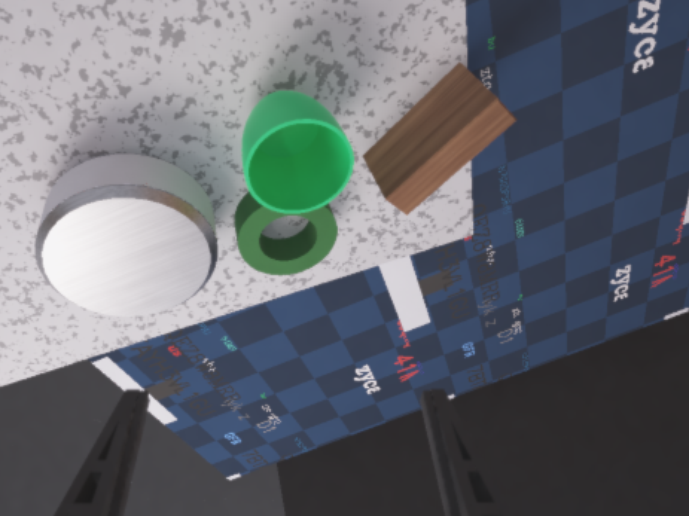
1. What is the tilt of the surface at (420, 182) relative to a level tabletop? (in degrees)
about 1 deg
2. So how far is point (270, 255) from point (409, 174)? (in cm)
about 9 centimeters
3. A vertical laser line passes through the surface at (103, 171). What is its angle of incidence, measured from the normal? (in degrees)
about 90 deg
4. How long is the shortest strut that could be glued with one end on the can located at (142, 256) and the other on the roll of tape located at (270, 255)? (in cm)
about 1 centimeter
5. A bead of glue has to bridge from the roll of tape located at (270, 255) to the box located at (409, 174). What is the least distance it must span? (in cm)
about 3 centimeters
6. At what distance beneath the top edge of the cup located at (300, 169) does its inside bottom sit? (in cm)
about 4 centimeters
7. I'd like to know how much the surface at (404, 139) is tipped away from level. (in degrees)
about 90 deg
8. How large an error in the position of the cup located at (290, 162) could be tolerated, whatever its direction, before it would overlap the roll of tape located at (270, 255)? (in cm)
about 1 centimeter
